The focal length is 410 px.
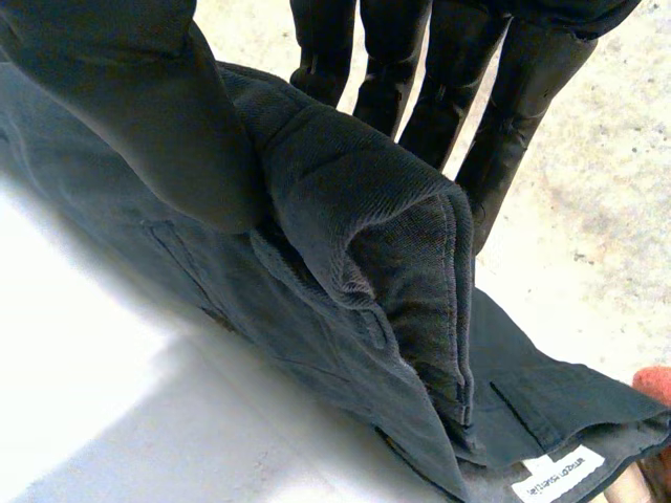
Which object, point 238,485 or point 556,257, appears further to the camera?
point 556,257

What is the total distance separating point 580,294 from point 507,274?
4.27 inches

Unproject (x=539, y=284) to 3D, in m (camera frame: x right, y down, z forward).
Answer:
(0.331, 0.058, 0.655)

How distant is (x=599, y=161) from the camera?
23.06 inches

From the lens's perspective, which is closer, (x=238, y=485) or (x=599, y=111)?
(x=238, y=485)

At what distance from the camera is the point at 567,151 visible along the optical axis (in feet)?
1.97

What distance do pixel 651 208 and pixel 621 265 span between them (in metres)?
0.09

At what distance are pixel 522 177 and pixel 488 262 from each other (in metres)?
0.15

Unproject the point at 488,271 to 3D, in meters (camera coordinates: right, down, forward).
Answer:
(0.256, 0.039, 0.677)

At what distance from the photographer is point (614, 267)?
606 mm

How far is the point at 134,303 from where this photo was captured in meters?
0.22

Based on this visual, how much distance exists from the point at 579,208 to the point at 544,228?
2.18 inches

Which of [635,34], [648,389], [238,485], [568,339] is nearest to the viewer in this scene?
[238,485]

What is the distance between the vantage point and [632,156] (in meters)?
0.57

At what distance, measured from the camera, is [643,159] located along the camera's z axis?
1.848 ft

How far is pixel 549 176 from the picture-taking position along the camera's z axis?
2.022 feet

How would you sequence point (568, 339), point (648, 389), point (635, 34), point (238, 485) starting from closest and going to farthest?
point (238, 485)
point (648, 389)
point (635, 34)
point (568, 339)

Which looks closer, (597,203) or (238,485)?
(238,485)

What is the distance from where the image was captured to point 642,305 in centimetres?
60.2

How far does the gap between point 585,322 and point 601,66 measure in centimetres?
37.4

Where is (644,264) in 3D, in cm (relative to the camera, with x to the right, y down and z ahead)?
(45.0, 2.4, 58.9)

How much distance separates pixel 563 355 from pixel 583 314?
107mm

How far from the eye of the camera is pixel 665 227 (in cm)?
57.0
